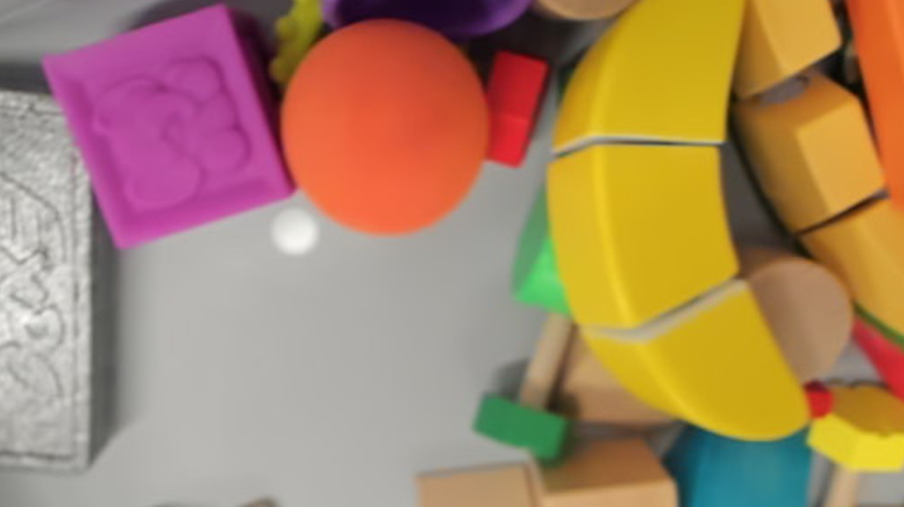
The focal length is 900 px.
(1) Suppose the orange ball is rotated so it points at the magenta cube at 170,122. Does it then point left or right in the camera's view?
Solution: left
(2) If the image is given a quarter turn clockwise, would the segmented yellow banana end up below or above the grey embossed block at 16,281?
Solution: below
(3) A card covers exactly one half of the image, right or left. Which half must it be if the part of the grey bin at 276,416 is hidden?
Solution: left
(4) Would lifting the segmented yellow banana straight up in the picture leave it on the right side of the image?
Solution: yes
(5) Trimming one side off the image so that the part of the grey bin at 276,416 is cut out, which side goes, the left or right?
Solution: left
(6) Suppose something hits the orange ball on the side opposite the grey embossed block at 16,281. Does the orange ball move left or right in the image?
Solution: left
